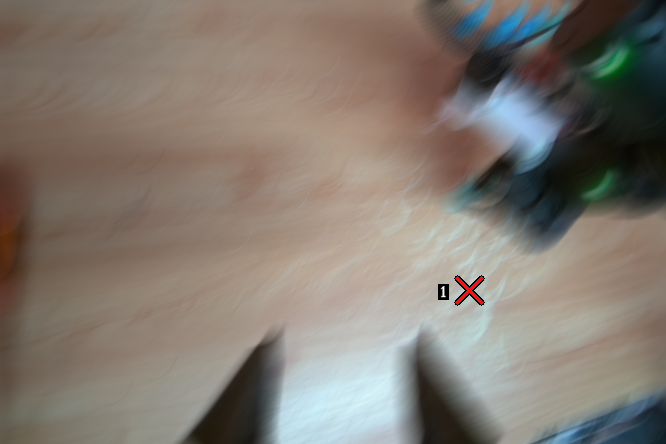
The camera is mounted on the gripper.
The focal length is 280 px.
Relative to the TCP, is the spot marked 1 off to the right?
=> yes
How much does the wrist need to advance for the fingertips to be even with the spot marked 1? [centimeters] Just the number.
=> 17.1
